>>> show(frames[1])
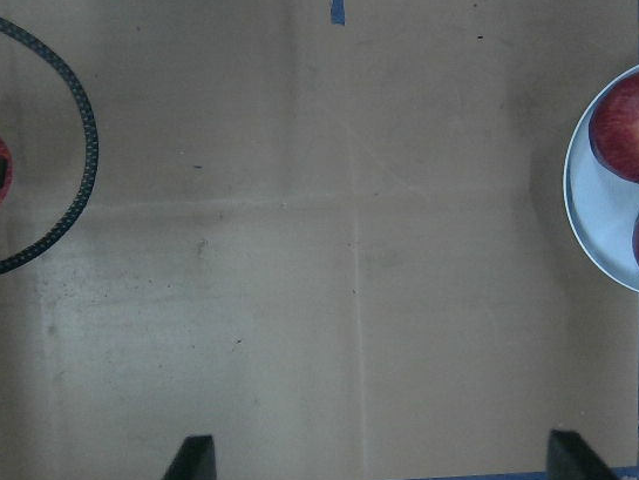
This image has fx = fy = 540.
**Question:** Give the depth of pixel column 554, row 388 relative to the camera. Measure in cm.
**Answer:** Looks like 43.1 centimeters.

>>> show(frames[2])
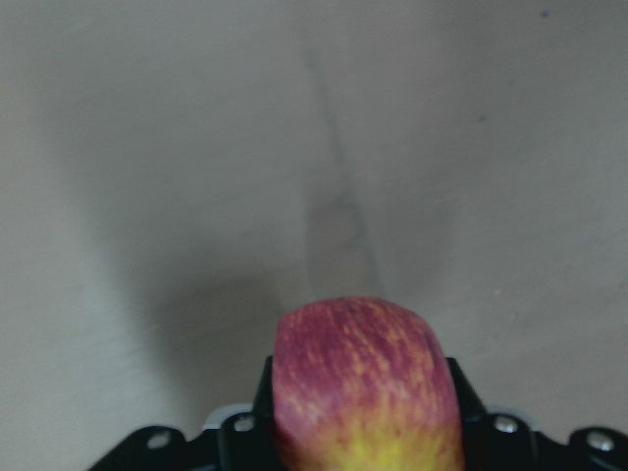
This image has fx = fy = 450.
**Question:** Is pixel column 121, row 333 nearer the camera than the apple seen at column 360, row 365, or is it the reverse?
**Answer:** Pretty sure it's the apple seen at column 360, row 365.

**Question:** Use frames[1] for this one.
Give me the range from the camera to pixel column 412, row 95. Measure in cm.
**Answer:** Approximately 41.5 centimeters.

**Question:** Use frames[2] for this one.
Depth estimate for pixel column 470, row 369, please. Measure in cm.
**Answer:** Depth: 20.8 centimeters.

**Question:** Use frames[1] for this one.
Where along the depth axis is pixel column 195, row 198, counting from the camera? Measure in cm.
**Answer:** It's about 42.6 centimeters away.

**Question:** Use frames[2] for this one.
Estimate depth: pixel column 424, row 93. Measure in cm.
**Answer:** Around 19.0 centimeters.

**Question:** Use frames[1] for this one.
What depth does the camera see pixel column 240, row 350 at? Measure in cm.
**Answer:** That's 43.5 centimeters.

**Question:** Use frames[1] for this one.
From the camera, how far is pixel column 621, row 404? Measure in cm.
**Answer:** About 43.1 centimeters from the camera.

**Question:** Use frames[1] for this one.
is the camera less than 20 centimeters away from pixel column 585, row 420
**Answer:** No.

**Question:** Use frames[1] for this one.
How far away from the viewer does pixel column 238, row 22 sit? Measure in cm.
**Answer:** Looks like 41.4 centimeters.

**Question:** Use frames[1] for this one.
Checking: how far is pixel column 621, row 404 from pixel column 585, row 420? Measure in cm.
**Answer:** roughly 3.2 centimeters

